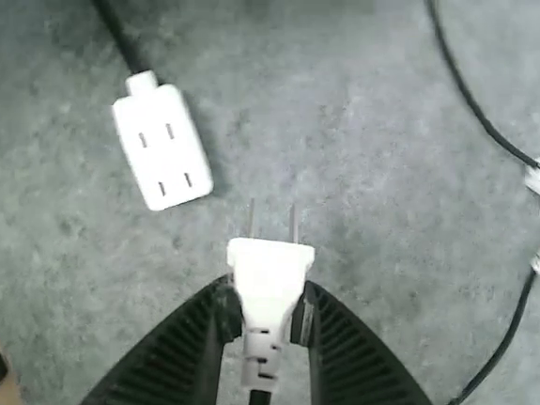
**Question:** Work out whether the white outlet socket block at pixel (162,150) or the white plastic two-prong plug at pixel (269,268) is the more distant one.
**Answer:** The white outlet socket block

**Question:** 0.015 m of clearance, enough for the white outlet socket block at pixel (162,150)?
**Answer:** No

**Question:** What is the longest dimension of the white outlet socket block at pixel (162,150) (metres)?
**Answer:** Approx. 0.058 m

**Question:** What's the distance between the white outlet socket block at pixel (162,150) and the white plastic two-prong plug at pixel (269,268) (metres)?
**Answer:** Approx. 0.092 m

